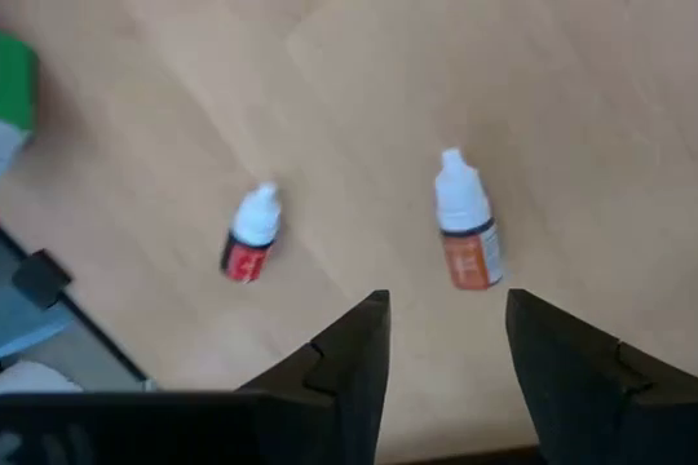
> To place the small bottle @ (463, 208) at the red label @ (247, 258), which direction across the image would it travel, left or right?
Left.
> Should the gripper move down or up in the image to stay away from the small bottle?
Down.
